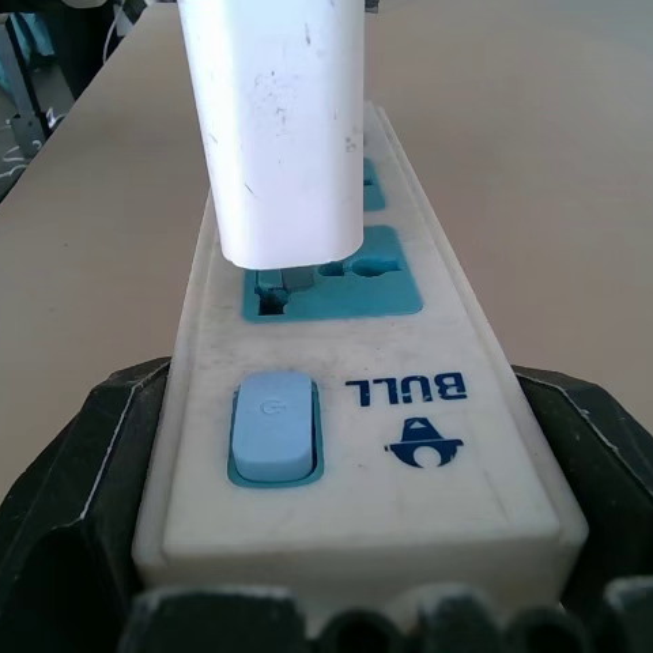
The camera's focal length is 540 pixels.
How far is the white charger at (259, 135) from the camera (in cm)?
7.8
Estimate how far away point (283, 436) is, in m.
0.072
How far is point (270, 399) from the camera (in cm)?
7.6
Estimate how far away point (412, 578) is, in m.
0.065
